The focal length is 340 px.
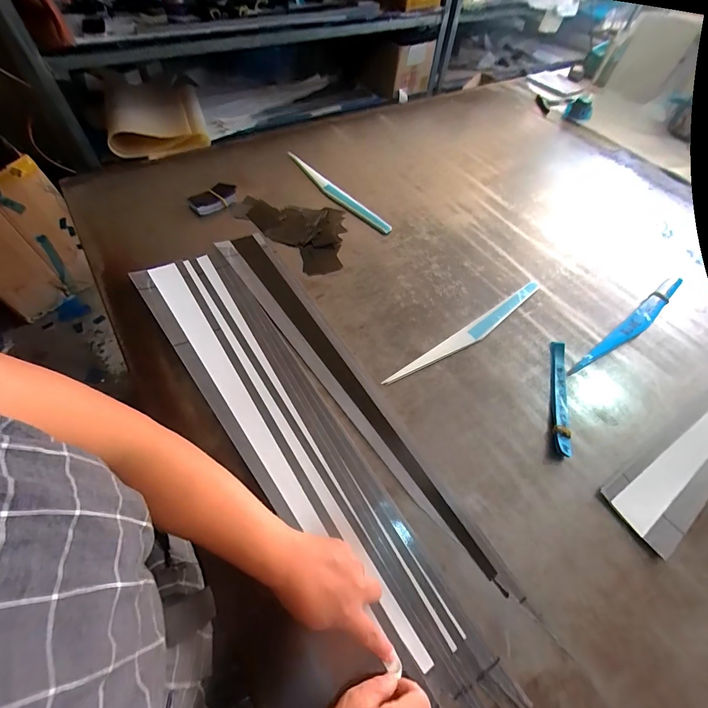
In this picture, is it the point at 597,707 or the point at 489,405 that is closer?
the point at 597,707

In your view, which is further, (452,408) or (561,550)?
(452,408)

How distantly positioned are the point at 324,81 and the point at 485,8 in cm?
87.4

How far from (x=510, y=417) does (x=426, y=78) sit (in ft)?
6.478

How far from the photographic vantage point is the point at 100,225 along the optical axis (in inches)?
31.94

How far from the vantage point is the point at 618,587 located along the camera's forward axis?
1.400ft

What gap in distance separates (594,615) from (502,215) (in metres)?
0.770

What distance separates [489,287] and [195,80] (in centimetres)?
199.5

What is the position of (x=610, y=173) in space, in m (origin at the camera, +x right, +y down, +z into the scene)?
(0.747, -0.525, 0.998)

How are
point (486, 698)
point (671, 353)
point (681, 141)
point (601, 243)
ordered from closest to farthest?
point (486, 698) → point (671, 353) → point (601, 243) → point (681, 141)

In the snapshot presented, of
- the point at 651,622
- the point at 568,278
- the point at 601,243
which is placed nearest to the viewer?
the point at 651,622

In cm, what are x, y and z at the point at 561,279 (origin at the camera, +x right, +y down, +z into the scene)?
(44.3, -15.9, 73.1)

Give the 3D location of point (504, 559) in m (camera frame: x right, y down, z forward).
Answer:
(0.191, 0.261, 0.435)

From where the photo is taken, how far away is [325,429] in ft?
1.673

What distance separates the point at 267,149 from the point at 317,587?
95.1cm

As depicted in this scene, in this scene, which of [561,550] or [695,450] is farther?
[695,450]

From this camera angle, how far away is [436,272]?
710mm

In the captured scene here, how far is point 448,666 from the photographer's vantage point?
37.7 centimetres

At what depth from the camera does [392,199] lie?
36.94 inches

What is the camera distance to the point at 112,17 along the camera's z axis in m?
1.327

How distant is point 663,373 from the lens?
2.026ft

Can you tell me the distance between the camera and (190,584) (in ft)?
1.126

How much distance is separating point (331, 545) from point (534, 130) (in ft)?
4.912
